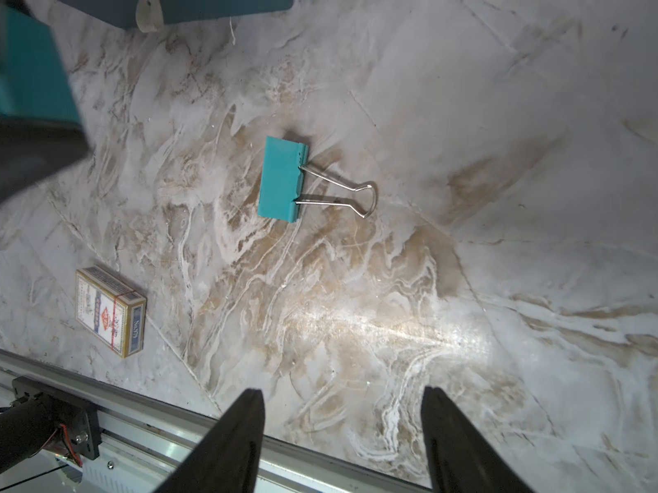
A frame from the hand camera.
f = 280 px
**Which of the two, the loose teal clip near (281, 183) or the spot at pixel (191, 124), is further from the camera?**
The spot at pixel (191, 124)

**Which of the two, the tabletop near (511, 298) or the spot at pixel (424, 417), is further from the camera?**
The tabletop near (511, 298)

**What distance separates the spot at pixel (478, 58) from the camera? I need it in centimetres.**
14.2 centimetres

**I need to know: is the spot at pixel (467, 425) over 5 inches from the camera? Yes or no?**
No

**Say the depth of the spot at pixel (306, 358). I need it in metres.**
0.217 metres

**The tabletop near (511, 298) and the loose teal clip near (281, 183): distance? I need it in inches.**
6.1 inches

